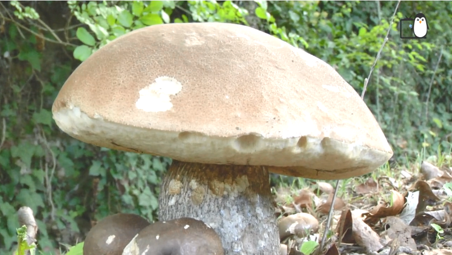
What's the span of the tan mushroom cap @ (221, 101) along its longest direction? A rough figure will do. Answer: About 16 centimetres
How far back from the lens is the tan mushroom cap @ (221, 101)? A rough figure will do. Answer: About 29 centimetres
